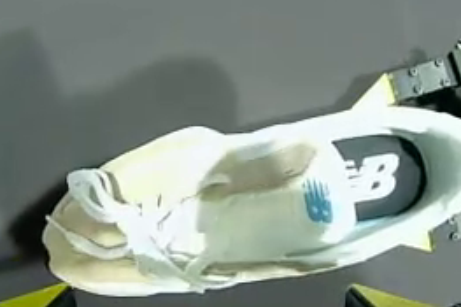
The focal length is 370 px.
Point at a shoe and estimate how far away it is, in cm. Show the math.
Position in the image: (258, 202)
Edge pixels: (254, 132), (284, 277)
Span in pixels = sqrt((284 - 254)^2 + (277 - 132)^2) = 148 px
Actual span ≈ 7.7 cm
Distance from the camera = focal length * actual span / span in pixels = 370 * 7.7 / 148 = 19.2 cm
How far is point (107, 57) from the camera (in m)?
0.281
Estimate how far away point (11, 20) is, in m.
0.285
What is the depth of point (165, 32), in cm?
28.0
